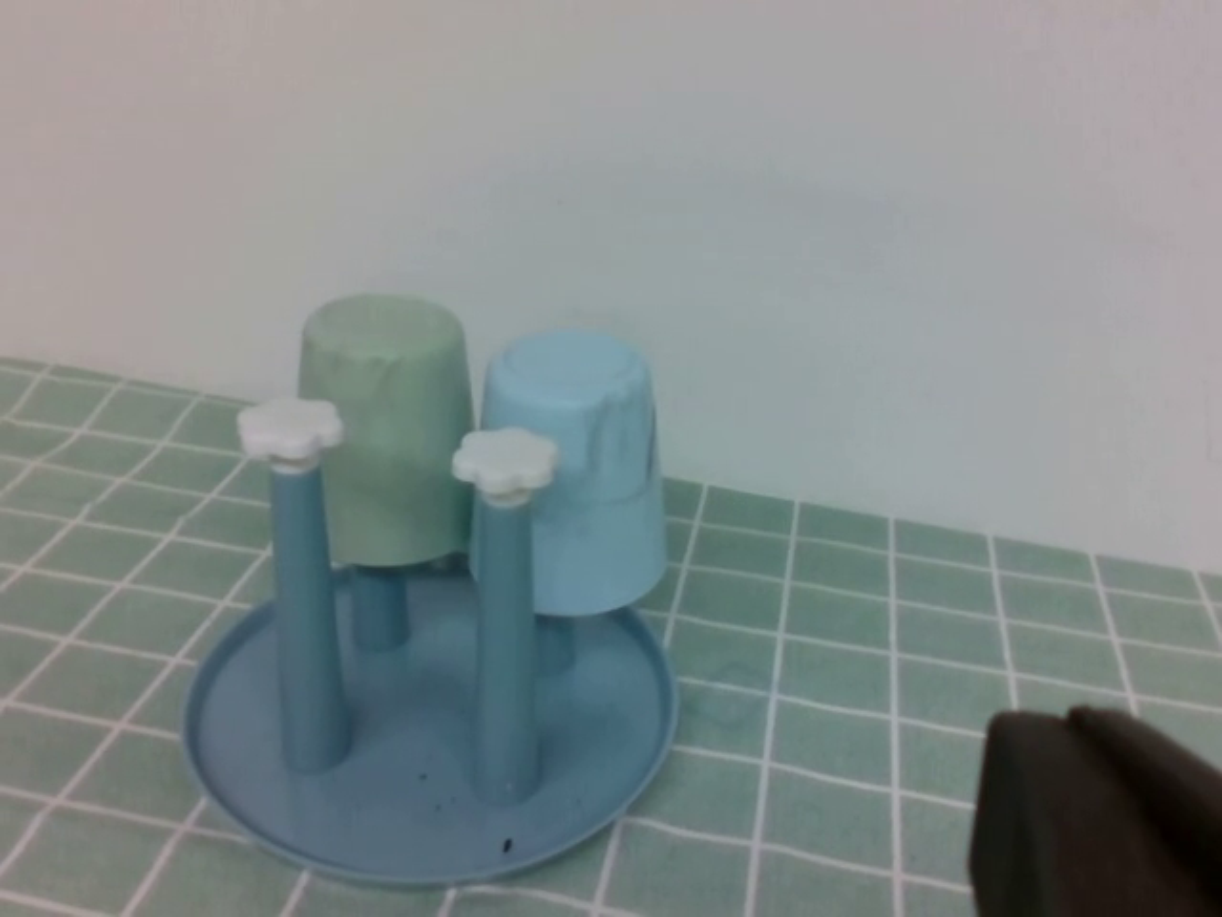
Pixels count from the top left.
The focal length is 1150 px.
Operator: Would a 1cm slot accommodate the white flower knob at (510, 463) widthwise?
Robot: No.
